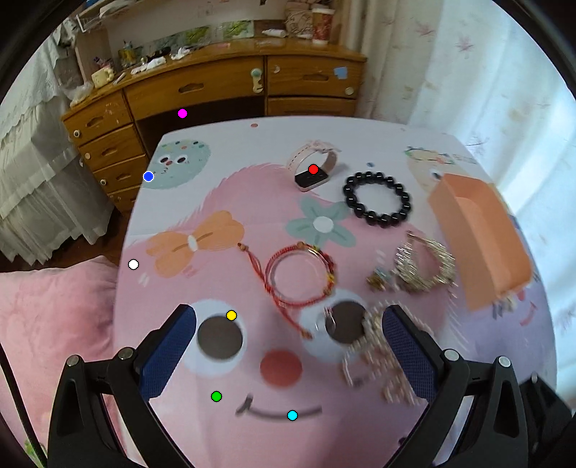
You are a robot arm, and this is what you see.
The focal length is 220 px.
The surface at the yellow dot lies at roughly 184 mm from the camera.
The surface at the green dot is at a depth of 147 mm.
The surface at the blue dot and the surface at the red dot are 239 mm apart.
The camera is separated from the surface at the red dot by 267 mm.
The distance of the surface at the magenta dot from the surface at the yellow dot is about 758 mm.
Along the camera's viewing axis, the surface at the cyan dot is 141 mm out.
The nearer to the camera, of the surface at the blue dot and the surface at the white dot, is the surface at the white dot.
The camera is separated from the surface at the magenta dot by 625 mm.
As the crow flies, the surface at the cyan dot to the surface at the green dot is 65 mm.
